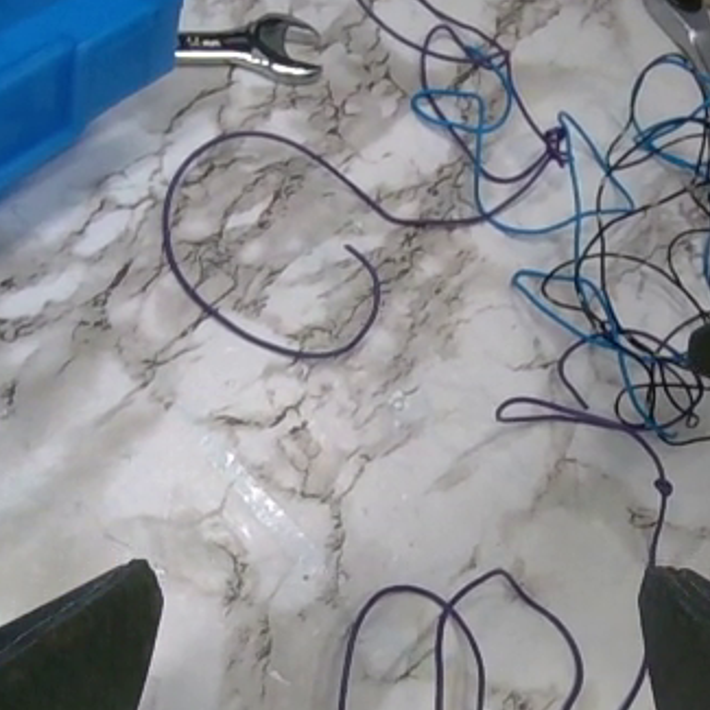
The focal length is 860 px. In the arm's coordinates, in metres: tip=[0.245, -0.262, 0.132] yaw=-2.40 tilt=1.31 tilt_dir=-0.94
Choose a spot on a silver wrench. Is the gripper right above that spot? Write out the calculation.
Silver wrench: at (676, 3)
Spot straight below the gripper: (269, 698)
Error right in the picture ~ 0.170 m
Error up in the picture ~ 0.346 m
Picture right, in the arm's axes = (cos(yaw), sin(yaw)) = (cos(-2.40), sin(-2.40)) = (-0.737, -0.675)
Picture up, in the arm's axes = (-sin(yaw), cos(yaw)) = (0.675, -0.737)
Move = error right * picture right + error up * picture up = 0.170 * (-0.737, -0.675) + 0.346 * (0.675, -0.737) = (0.108, -0.370) m
New position = tip + move = (0.245, -0.262) + (0.108, -0.370) = (0.353, -0.632) m
Distance to move = sqrt(0.108**2 + (-0.370)**2) = 0.385 m
Lined up (within 0.02 m)? 0.385 >= 0.02, so no
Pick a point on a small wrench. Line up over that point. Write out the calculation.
Small wrench: at (252, 46)
Spot straight below the gripper: (269, 698)
Error right in the picture ~ -0.028 m
Error up in the picture ~ 0.234 m
Picture right, in the arm's axes = (cos(yaw), sin(yaw)) = (cos(-2.40), sin(-2.40)) = (-0.737, -0.675)
Picture up, in the arm's axes = (-sin(yaw), cos(yaw)) = (0.675, -0.737)
Move = error right * picture right + error up * picture up = -0.028 * (-0.737, -0.675) + 0.234 * (0.675, -0.737) = (0.179, -0.154) m
New position = tip + move = (0.245, -0.262) + (0.179, -0.154) = (0.424, -0.416) m
Distance to move = sqrt(0.179**2 + (-0.154)**2) = 0.236 m
Lined up already (within 0.02 m)? 0.236 >= 0.02, so no
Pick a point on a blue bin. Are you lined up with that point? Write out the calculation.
Blue bin: at (49, 36)
Spot straight below the gripper: (269, 698)
Error right in the picture ~ -0.084 m
Error up in the picture ~ 0.151 m
Picture right, in the arm's axes = (cos(yaw), sin(yaw)) = (cos(-2.40), sin(-2.40)) = (-0.737, -0.675)
Picture up, in the arm's axes = (-sin(yaw), cos(yaw)) = (0.675, -0.737)
Move = error right * picture right + error up * picture up = -0.084 * (-0.737, -0.675) + 0.151 * (0.675, -0.737) = (0.164, -0.055) m
New position = tip + move = (0.245, -0.262) + (0.164, -0.055) = (0.409, -0.317) m
Distance to move = sqrt(0.164**2 + (-0.055)**2) = 0.173 m
Lined up (within 0.02 m)? 0.173 >= 0.02, so no
